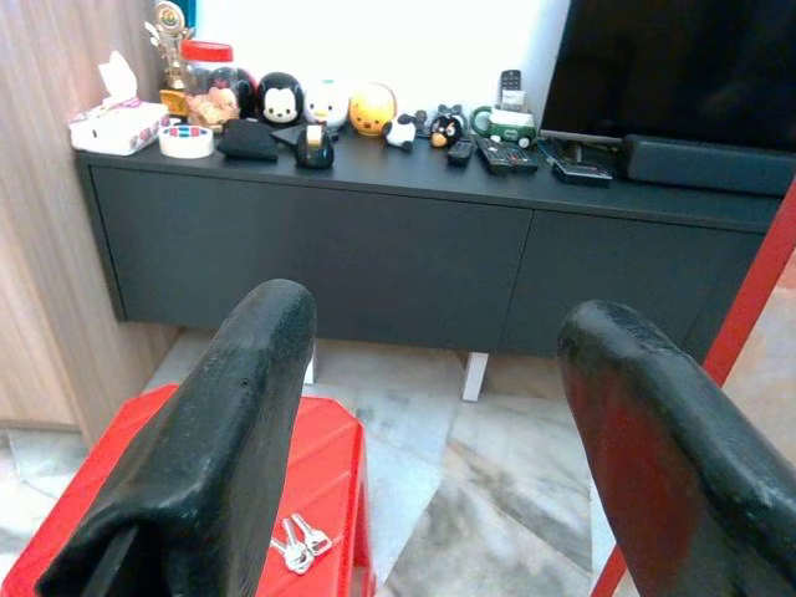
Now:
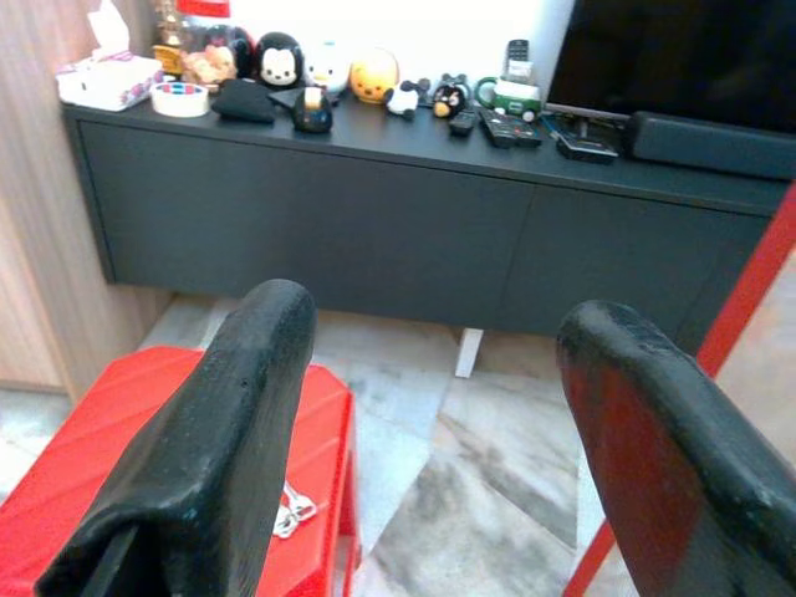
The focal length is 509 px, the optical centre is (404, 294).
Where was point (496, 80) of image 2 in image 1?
[491, 109]
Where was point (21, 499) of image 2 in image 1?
[44, 541]
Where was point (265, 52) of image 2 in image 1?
[267, 92]
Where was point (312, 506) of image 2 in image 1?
[327, 540]
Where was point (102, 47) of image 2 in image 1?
[112, 96]
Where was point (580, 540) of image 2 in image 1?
[595, 564]
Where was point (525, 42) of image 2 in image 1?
[517, 72]
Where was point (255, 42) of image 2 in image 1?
[257, 83]
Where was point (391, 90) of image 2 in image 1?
[389, 123]
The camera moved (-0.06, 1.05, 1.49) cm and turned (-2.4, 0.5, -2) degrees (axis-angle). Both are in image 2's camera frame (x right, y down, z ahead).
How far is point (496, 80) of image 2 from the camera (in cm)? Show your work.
In image 1: (491, 109)
Lens distortion: small
Corrected for the turn = (491, 109) rotated by (2.4, -0.5, 2) degrees = (495, 88)
Disparity in y = 88 − 80 = 8 px, too small to triangulate
Depth by eye ≈ 109.6 cm
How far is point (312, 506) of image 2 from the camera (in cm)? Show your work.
In image 1: (327, 540)
Lens distortion: small
Corrected for the turn = (327, 540) rotated by (2.4, -0.5, 2) degrees = (316, 512)
Disparity in y = 512 − 506 = 6 px, too small to triangulate
Depth by eye ≈ 42.7 cm
